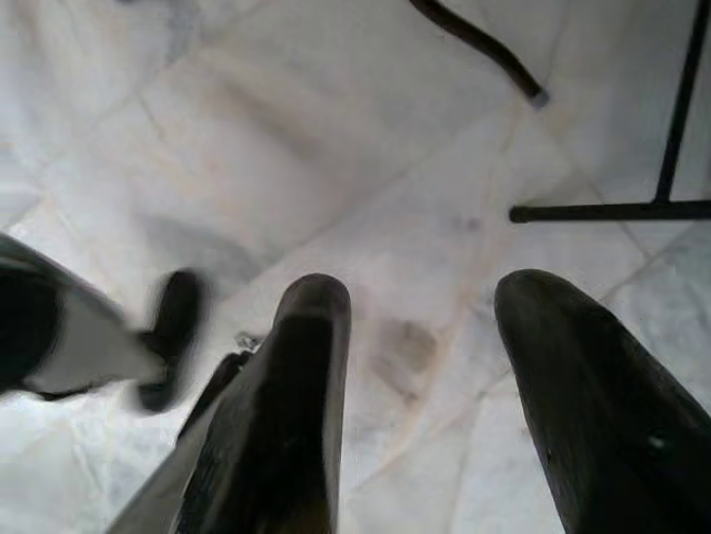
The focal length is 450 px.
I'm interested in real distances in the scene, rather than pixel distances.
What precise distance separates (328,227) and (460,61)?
0.963ft

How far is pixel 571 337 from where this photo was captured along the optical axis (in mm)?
72

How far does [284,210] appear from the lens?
62.4 centimetres

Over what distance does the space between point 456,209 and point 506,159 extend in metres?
0.099

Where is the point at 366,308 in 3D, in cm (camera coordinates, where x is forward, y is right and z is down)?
(62.4, 1.3, 6.5)

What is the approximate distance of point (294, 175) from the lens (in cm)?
62.4

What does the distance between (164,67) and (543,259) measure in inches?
23.30

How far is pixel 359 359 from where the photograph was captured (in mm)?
622

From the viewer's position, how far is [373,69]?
2.040 feet

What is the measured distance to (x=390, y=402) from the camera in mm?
623

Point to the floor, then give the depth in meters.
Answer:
(332, 132), 0.623 meters

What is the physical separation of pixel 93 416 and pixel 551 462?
695 mm

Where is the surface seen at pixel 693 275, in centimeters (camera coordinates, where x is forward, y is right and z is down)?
(63.7, 47.9, 1.9)

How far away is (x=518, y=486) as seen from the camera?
2.041 ft

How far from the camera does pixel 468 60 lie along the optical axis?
2.040ft
